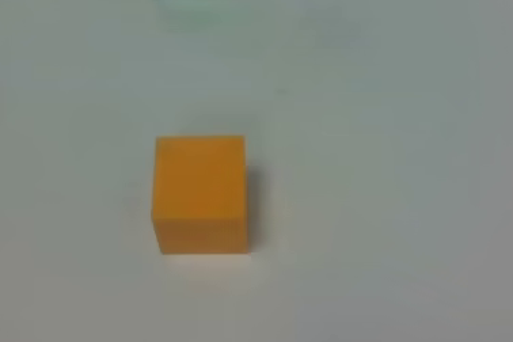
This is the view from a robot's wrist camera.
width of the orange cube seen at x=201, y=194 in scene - 4.1 centimeters
